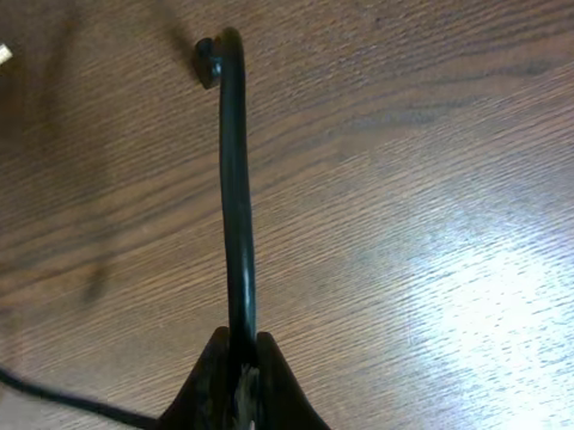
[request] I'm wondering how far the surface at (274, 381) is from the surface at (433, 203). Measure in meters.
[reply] 0.149 m
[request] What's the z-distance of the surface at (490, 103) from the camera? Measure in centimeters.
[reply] 18.8 cm
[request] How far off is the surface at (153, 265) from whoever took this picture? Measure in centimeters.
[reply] 18.6 cm
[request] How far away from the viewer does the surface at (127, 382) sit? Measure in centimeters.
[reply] 19.7 cm
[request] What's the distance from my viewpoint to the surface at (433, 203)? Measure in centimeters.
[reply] 19.4 cm
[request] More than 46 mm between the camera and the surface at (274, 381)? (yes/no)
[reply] Yes
